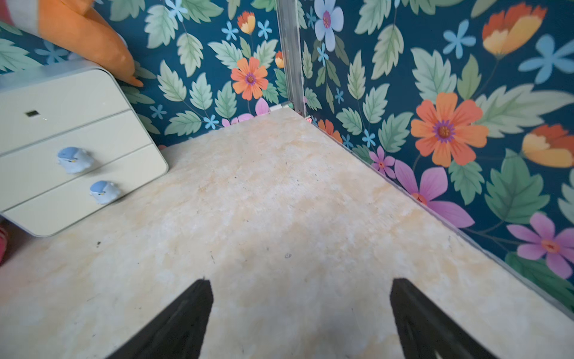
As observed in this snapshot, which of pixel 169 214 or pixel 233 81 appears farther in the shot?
pixel 233 81

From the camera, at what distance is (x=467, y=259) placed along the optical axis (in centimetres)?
20.9

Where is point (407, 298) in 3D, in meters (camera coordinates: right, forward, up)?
(0.047, 0.082, -0.046)

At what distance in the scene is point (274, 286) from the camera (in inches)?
8.05

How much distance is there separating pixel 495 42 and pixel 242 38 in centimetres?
42.1

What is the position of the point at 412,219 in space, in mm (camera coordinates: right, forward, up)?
(150, 250, -50)

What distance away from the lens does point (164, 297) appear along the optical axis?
0.682 feet

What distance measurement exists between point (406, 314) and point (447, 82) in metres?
0.251

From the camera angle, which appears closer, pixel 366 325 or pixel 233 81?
pixel 366 325

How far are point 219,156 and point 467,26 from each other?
1.253ft

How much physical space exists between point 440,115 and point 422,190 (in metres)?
0.108

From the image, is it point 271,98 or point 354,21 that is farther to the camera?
point 271,98

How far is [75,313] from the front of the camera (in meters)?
0.205

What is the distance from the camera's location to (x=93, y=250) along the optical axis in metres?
0.260

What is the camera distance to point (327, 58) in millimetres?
393

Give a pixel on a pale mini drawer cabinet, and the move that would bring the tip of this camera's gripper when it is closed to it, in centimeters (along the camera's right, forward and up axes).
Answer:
(62, 140), offset (-30.7, 16.8, 9.5)

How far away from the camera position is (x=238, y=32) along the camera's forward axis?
428 millimetres

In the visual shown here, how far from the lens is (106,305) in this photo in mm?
208
